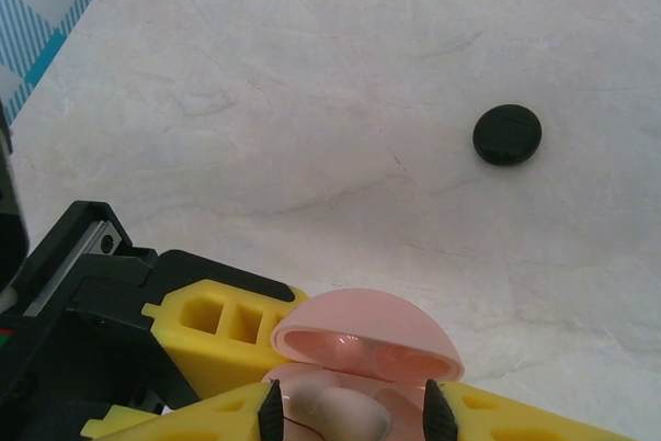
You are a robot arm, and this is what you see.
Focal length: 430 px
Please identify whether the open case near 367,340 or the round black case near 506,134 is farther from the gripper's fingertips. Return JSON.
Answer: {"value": "round black case"}
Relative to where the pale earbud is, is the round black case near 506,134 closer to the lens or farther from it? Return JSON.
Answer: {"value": "farther"}
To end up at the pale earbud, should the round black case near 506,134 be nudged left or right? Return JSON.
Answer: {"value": "left"}
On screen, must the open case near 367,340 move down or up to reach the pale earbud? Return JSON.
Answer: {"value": "down"}
